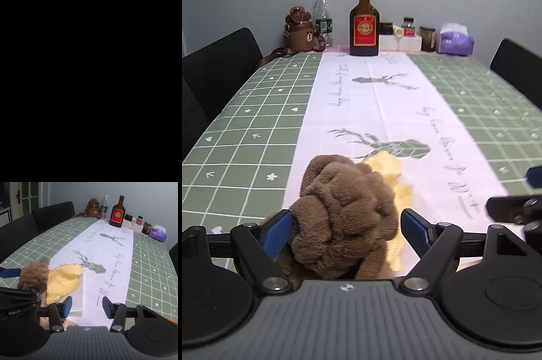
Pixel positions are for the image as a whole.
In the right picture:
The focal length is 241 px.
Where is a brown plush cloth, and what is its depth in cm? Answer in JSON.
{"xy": [342, 218], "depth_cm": 14.3}
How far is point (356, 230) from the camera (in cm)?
14.2
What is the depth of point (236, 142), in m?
0.373
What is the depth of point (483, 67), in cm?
73.1
